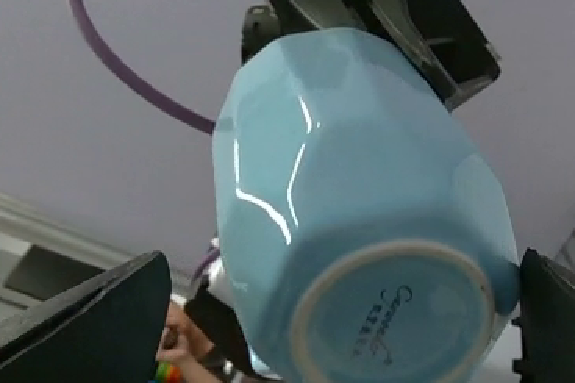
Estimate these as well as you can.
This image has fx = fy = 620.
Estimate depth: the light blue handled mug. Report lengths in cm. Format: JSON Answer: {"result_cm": 12.3}
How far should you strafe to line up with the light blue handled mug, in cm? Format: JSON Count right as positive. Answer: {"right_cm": 0.5}
